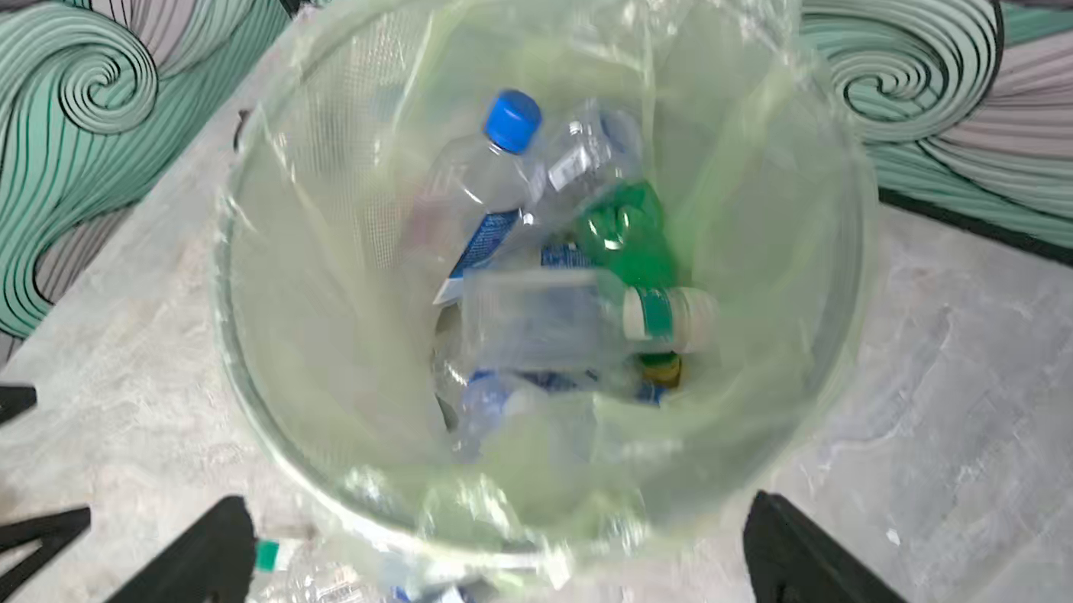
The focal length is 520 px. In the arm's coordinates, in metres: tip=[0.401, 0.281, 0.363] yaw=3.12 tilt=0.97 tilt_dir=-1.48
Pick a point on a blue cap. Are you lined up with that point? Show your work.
Blue cap: pixel (512, 121)
Where the gripper would land if lowered straight down: (525, 527)
Offset right in the image: about -0.009 m
Offset up in the image: about 0.211 m
Image right, in the arm's axes = (cos(yaw), sin(yaw)) = (cos(3.12), sin(3.12)) = (-1.000, 0.022)
Image up, in the arm's axes = (-sin(yaw), cos(yaw)) = (-0.022, -1.000)
Move = offset right * image right + offset up * image up = -0.009 * (-1.000, 0.022) + 0.211 * (-0.022, -1.000) = (0.004, -0.211) m
New position = tip + move = (0.401, 0.281) + (0.004, -0.211) = (0.405, 0.070) m
Distance to move = sqrt(0.004^2 + (-0.211)^2) = 0.211 m
Lined up (within 0.02 m)? 0.211 >= 0.02, so no
